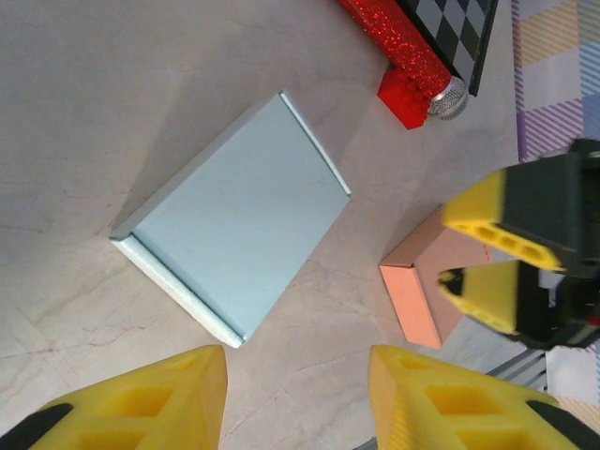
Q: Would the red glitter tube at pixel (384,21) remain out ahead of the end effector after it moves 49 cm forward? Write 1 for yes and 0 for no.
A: 0
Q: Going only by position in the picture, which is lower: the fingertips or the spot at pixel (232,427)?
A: the spot at pixel (232,427)
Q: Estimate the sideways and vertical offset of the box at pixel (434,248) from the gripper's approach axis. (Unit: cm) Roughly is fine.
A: right: 14, down: 12
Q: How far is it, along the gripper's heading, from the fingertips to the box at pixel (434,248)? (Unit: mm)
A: 263
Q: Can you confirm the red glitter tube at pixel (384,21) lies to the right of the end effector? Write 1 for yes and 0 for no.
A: 1
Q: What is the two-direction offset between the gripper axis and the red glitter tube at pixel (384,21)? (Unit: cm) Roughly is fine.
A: right: 9, up: 10
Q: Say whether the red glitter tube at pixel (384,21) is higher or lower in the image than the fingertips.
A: higher
